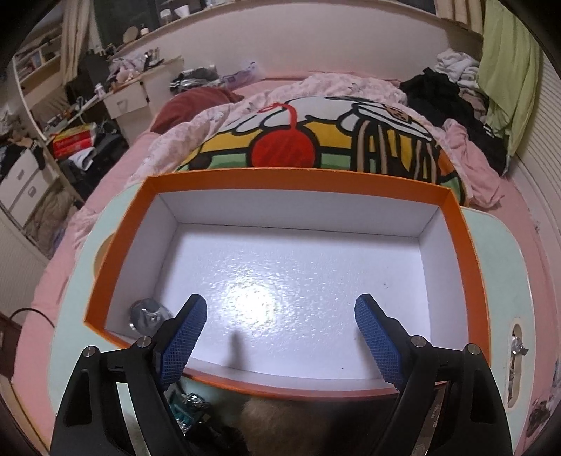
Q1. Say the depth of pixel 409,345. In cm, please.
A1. about 6 centimeters

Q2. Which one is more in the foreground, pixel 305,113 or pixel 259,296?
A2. pixel 259,296

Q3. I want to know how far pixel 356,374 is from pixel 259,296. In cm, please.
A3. about 9 centimeters

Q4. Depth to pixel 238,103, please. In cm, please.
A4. about 75 centimeters

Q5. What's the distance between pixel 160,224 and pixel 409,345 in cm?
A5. about 19 centimeters

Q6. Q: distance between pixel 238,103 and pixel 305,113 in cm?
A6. about 69 centimeters

